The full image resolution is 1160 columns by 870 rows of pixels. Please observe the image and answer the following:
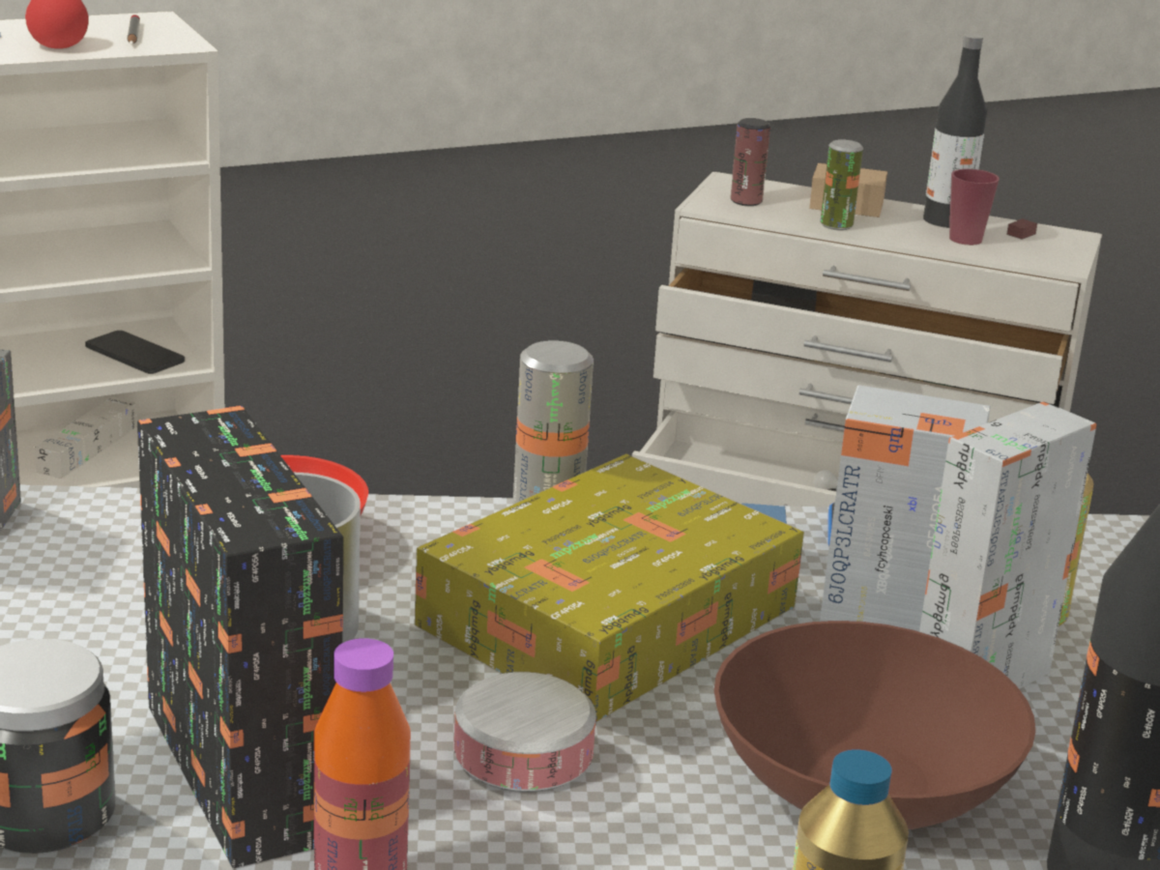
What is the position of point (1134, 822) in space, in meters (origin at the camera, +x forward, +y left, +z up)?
(1.077, -0.301, -0.210)

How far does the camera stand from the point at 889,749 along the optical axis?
1233 mm

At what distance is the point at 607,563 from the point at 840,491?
16.0cm

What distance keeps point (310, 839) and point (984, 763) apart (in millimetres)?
404

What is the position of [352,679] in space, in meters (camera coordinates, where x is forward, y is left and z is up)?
(1.002, 0.115, -0.123)

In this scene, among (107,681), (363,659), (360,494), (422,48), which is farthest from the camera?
(422,48)

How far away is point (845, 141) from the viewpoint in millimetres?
3099

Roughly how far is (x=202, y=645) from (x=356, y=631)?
9.78 inches

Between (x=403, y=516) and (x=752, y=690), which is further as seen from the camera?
(x=403, y=516)

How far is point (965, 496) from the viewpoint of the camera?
1223mm

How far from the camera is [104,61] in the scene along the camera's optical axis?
8.288ft

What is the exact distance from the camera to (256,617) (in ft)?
3.392

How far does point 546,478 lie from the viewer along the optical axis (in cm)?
145.1

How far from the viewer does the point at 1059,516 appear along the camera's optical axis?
1265 mm

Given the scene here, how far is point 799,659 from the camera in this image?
1.258 meters

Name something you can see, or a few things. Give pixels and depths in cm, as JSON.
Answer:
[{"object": "bowl", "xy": [877, 709], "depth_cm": 125.5}]

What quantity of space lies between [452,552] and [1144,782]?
47.0cm
